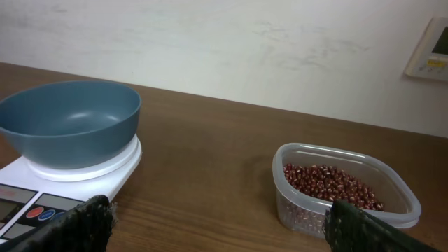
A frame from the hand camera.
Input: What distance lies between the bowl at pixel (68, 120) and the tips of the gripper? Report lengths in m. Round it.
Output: approx. 0.37 m
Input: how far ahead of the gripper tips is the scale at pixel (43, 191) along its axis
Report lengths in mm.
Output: approx. 141 mm
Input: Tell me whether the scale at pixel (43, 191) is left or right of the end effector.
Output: left
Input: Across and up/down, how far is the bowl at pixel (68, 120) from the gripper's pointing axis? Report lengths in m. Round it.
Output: left 0.25 m and down 0.07 m
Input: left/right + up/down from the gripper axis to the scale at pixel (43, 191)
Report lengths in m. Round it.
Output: left 0.22 m and down 0.11 m
